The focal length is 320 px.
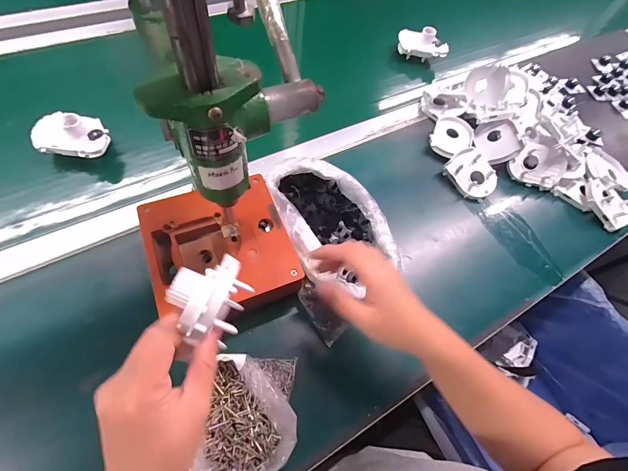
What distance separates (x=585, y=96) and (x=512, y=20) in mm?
1054

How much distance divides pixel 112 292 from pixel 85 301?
32 mm

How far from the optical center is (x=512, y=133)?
52.9cm

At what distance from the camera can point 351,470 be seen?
36.0 centimetres

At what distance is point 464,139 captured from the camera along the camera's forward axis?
1.802 ft

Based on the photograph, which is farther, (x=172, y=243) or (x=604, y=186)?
(x=604, y=186)

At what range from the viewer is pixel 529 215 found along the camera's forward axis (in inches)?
19.99

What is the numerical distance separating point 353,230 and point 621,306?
1.235 meters

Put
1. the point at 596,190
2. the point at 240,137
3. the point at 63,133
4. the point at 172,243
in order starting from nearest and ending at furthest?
the point at 240,137
the point at 172,243
the point at 63,133
the point at 596,190

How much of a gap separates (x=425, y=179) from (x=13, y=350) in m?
0.593

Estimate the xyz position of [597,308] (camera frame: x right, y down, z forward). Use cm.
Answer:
(56.1, 14.6, 63.0)

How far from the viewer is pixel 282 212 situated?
0.402m

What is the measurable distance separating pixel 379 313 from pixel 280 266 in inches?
4.96

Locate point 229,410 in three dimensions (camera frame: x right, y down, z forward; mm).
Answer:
(-82, 170, 309)

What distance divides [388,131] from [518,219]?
0.840ft

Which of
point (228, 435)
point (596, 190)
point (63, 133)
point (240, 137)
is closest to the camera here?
point (240, 137)

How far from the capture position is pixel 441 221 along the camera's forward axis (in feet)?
1.622

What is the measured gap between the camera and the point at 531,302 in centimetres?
43.8

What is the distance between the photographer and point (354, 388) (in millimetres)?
367

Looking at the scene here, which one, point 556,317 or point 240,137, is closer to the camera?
point 240,137

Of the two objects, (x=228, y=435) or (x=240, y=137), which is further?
(x=228, y=435)

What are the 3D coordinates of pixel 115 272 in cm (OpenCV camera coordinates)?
(-25.2, 4.7, 40.5)

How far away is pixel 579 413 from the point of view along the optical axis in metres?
0.725
